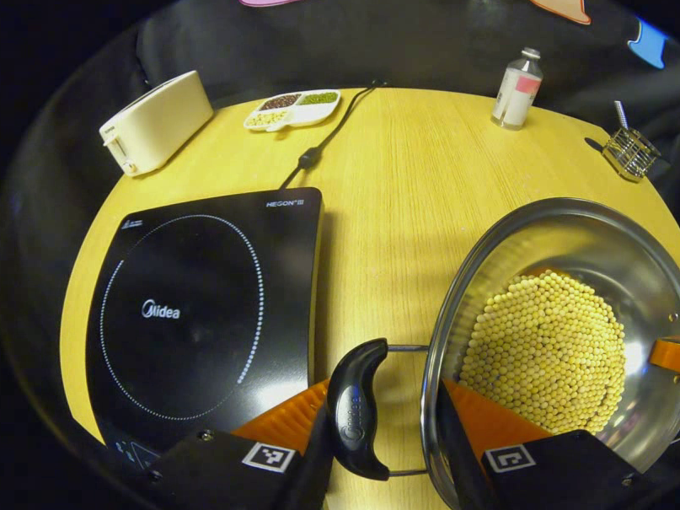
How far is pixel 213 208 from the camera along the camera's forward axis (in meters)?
0.230

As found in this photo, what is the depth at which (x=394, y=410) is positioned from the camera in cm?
16.7

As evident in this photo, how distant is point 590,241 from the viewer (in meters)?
0.145

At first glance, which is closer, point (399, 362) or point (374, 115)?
point (399, 362)

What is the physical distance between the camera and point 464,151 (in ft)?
1.033

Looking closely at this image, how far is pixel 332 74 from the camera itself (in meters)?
0.451

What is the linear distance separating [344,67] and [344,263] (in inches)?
19.16

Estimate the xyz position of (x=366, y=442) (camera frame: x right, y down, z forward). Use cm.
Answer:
(0.6, 8.9, 8.7)

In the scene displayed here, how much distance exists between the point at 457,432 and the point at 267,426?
0.074m

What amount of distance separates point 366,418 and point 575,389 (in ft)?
0.558

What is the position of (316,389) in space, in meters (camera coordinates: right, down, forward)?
(-0.015, 0.076, 0.121)

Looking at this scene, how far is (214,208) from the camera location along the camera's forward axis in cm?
23.0

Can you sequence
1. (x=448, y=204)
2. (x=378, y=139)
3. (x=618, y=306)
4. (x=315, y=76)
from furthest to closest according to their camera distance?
(x=315, y=76) → (x=378, y=139) → (x=448, y=204) → (x=618, y=306)

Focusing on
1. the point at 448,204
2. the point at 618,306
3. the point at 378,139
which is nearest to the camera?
the point at 618,306

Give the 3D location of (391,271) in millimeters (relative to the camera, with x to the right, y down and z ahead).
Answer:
(45, 16, 232)

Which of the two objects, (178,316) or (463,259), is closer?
(178,316)

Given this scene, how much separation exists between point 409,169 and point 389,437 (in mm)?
312

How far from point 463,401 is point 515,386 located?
3.33 inches

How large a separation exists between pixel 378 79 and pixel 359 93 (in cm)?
8.6

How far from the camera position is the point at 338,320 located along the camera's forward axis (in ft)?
0.700

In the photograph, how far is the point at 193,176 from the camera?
362 mm

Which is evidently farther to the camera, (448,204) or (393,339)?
(448,204)

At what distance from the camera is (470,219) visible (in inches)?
9.90
